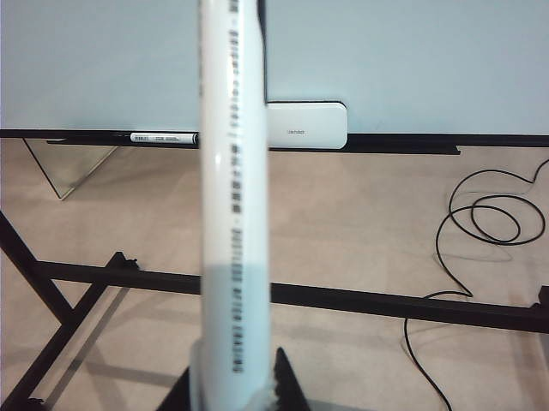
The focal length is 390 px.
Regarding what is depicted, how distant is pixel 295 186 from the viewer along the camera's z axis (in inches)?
63.35

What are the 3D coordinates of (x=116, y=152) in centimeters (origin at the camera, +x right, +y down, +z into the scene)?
(-85.9, -27.1, 206.1)

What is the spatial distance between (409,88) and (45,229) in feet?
5.356

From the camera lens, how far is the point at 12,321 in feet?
4.111

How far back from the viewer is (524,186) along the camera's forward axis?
4.624ft

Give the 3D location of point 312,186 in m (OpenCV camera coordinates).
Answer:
(0.136, -0.074, 1.592)

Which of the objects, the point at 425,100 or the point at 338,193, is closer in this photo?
the point at 425,100

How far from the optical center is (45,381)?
1.067 metres

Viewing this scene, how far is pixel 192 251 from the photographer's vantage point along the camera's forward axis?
54.79 inches

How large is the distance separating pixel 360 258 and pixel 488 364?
0.449 m

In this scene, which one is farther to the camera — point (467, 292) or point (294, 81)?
point (467, 292)

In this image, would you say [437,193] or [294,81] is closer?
[294,81]

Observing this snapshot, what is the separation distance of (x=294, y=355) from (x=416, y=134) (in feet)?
2.393

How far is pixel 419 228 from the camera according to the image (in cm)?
131.9

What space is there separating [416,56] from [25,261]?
0.965 m

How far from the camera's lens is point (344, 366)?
3.222 ft

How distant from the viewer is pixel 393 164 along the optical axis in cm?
162.3

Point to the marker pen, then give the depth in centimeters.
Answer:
(233, 171), 7.1 centimeters
